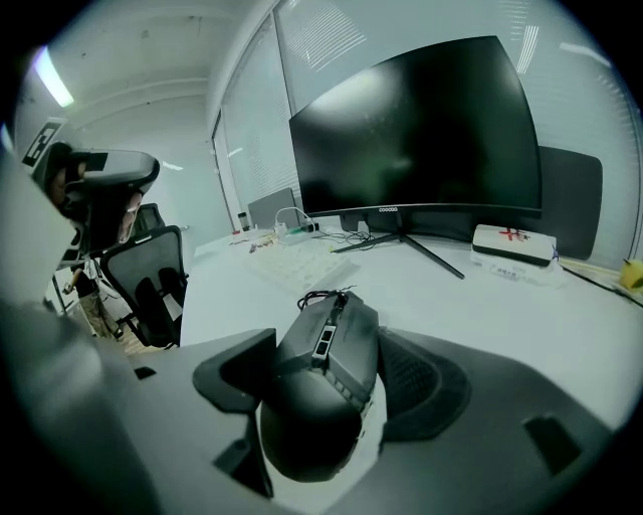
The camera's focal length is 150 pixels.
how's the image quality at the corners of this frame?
dark, heavy fisheye vignetting
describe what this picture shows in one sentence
A fisheye wrist-camera view of a black computer mouse between gripper fingers over a white desk, with a curved black monitor, cables and a small white box behind it and office chairs around.
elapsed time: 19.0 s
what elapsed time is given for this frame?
19.0 s
Please compare the mouse near 319,387 and the surface at 194,247 and say which is nearer to the camera. Answer in a sentence.
Pretty sure it's the mouse near 319,387.
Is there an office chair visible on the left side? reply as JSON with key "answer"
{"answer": "yes"}
